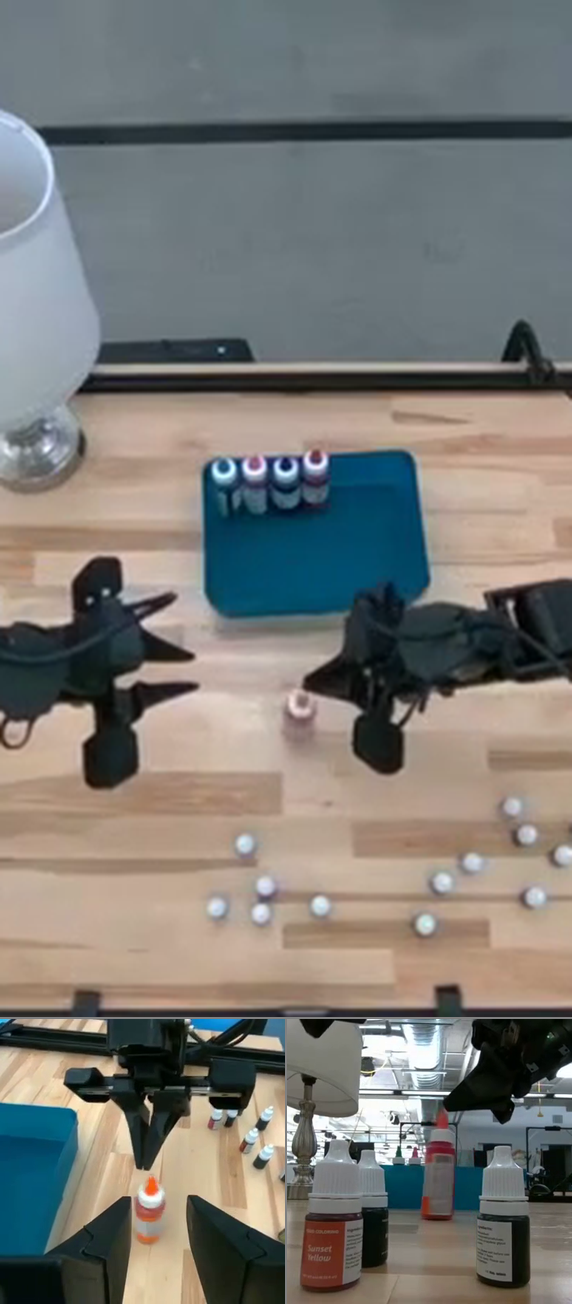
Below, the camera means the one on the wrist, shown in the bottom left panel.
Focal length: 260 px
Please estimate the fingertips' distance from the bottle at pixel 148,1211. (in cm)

16.9cm

